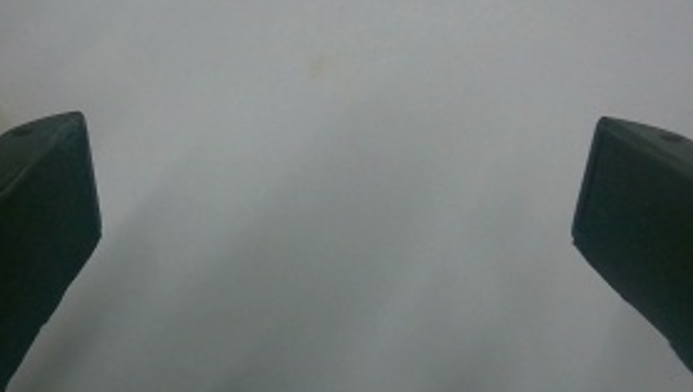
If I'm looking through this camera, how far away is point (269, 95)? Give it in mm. 169 millimetres
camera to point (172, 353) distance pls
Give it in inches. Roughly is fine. 5 inches
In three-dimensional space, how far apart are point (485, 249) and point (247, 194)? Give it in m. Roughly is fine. 0.07 metres
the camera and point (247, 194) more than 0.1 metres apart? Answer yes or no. yes
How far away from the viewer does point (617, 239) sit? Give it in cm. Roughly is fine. 9 centimetres
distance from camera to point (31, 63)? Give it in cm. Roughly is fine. 18 centimetres
